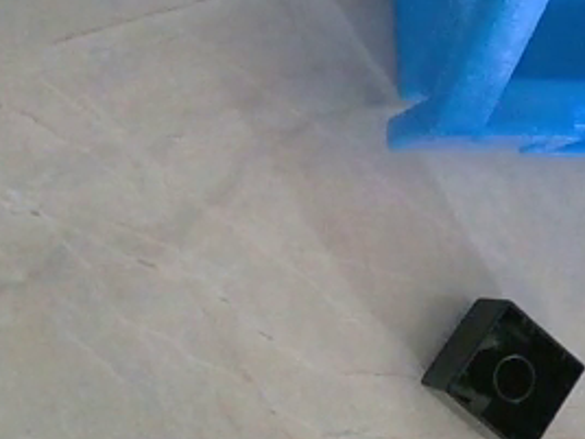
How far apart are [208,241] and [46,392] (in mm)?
57

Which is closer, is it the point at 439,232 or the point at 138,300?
the point at 138,300

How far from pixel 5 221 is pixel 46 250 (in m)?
0.013

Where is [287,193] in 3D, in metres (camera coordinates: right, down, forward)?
(-0.001, -0.008, 0.251)

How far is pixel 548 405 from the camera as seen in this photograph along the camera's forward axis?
0.795 ft

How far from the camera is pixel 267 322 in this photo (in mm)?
247

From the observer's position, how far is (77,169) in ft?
0.776

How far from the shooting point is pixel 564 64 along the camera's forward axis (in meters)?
0.273

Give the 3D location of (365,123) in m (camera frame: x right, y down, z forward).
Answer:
(0.022, -0.029, 0.258)

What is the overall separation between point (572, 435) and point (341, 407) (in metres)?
0.076

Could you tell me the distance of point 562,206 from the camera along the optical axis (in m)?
0.273

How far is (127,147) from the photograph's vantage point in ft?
0.787

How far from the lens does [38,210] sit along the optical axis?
0.233 metres

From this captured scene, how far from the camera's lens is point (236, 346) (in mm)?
245

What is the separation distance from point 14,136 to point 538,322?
0.540 ft

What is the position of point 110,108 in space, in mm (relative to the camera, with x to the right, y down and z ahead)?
(-50, -31, 240)

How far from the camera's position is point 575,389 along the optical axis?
0.269 meters

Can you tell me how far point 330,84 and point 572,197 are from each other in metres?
0.088

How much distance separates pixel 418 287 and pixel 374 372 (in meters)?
0.028
